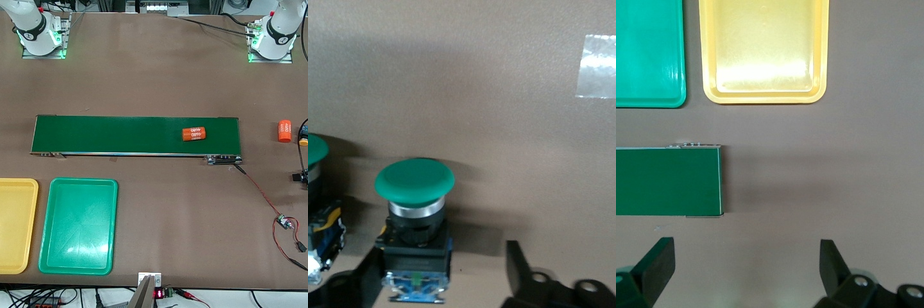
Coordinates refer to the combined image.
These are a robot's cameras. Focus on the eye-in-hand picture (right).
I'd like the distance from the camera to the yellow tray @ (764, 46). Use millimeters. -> 543 millimeters
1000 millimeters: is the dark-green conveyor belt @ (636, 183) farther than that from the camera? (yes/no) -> no
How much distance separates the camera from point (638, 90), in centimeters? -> 55.7 centimeters
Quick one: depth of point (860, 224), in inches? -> 24.4 inches
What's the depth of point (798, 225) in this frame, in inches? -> 24.3 inches
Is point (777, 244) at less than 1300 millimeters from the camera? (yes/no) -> yes
